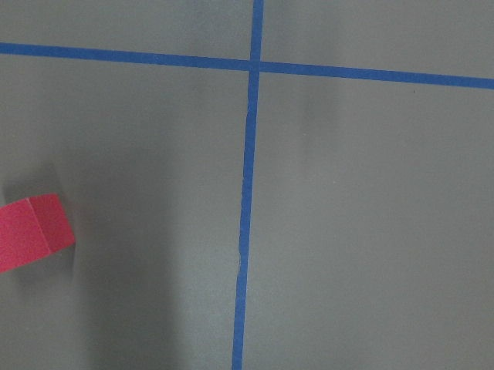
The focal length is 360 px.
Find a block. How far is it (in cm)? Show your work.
Position in the image: (35, 227)
Edge pixels: (17, 201), (39, 258)
Size in the image = √((39 - 17)² + (258 - 201)²) = 61 px
Real size ≈ 5.1 cm
Depth = focal length · real size / size in the image = 360 · 5.1 / 61 = 30.1 cm
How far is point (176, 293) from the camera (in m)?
0.354
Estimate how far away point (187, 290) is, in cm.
35.5
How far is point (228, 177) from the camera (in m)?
0.350
